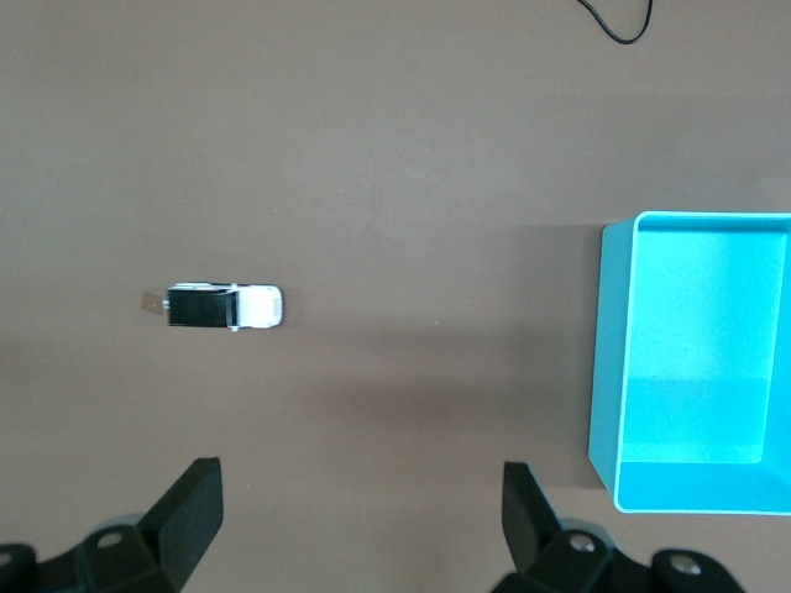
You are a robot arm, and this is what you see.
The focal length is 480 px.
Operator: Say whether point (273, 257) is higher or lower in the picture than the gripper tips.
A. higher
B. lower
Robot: A
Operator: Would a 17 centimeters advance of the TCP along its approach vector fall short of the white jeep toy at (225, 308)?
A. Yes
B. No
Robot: A
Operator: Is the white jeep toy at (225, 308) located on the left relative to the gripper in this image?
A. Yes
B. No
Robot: A
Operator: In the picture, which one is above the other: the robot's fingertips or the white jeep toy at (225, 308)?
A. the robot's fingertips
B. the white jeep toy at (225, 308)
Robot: B
